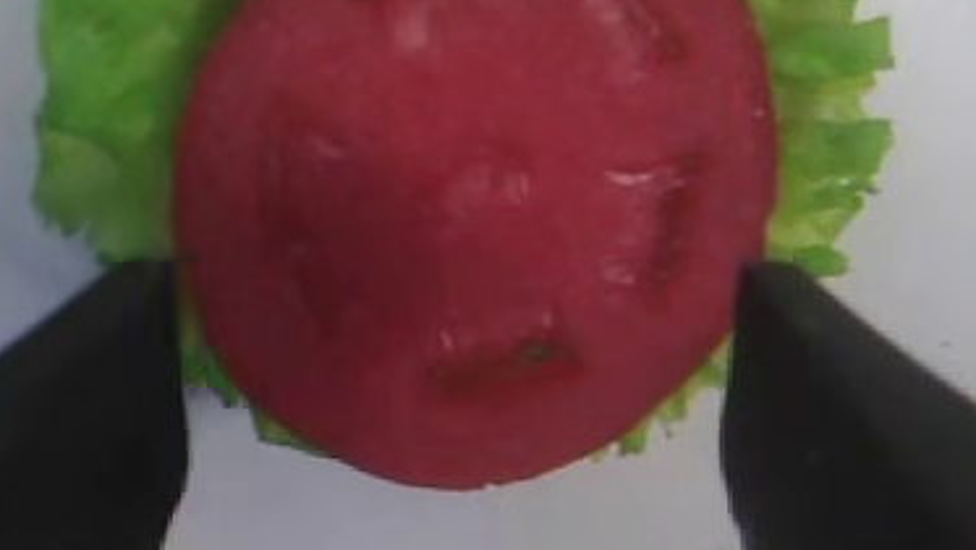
The gap from the gripper tips to the red tomato slice @ (472, 176) is around 3.8cm.
